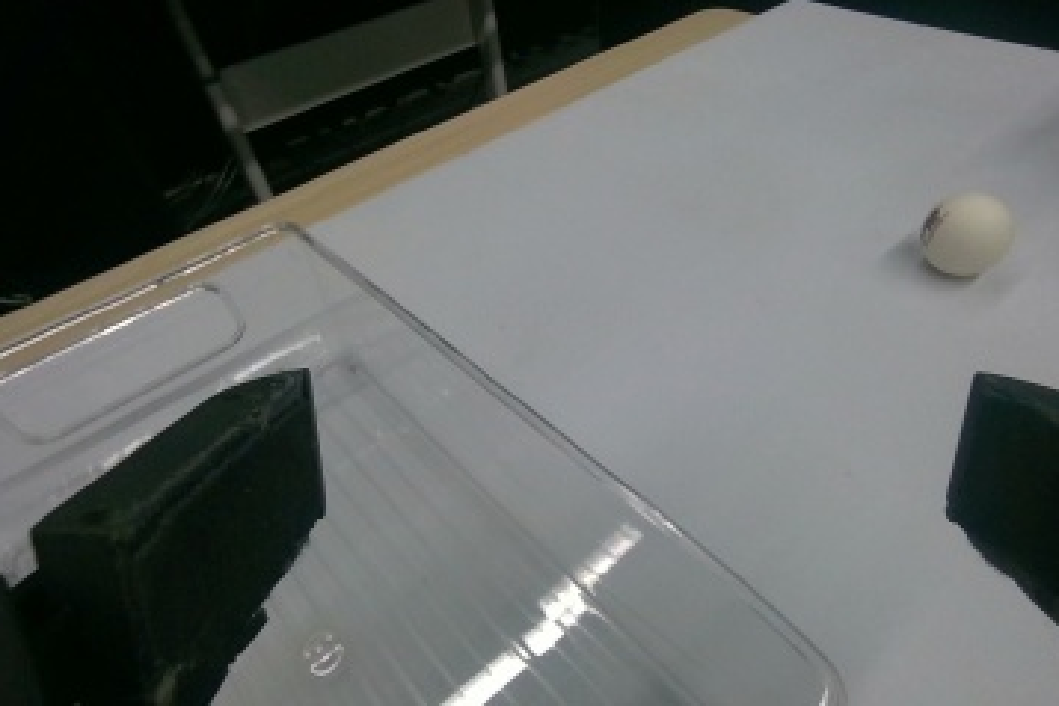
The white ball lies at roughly thirty centimetres from the camera.
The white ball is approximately four centimetres in width.
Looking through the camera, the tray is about twenty-three centimetres away.
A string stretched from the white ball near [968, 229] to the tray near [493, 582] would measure twenty-seven centimetres.
